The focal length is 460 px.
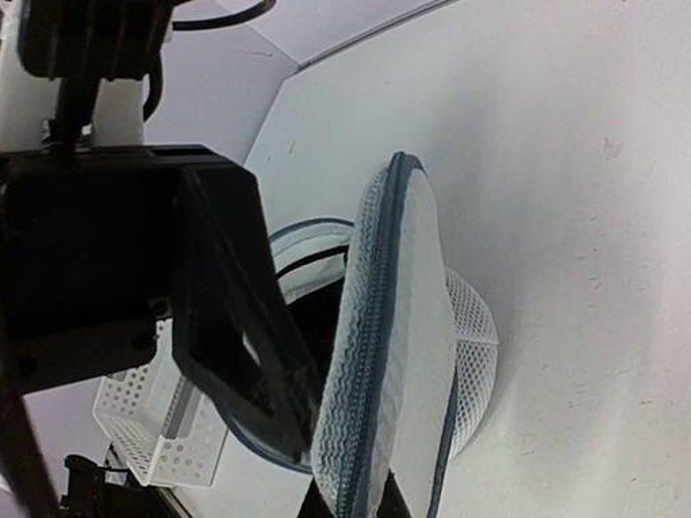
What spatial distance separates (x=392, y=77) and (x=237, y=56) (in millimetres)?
379

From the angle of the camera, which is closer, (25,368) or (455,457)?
(25,368)

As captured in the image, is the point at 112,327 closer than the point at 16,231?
No

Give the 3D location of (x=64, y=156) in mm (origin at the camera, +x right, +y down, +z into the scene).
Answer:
(-78, -28, 111)

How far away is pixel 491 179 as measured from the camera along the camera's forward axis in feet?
1.205

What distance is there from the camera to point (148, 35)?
0.092 metres

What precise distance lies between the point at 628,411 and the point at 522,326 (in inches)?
3.72

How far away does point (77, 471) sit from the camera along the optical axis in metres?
0.450

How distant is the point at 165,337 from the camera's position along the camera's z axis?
70.9cm

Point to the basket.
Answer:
(158, 425)

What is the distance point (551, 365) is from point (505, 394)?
0.036 metres

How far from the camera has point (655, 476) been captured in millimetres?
191

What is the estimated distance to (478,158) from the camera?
0.387 m

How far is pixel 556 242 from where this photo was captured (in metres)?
0.300

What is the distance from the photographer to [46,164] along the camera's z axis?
0.102m

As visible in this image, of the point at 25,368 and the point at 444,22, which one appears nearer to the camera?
the point at 25,368

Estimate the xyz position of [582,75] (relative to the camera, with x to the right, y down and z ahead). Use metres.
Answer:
(0.199, -0.154, 0.335)

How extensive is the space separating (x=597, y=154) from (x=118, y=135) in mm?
308
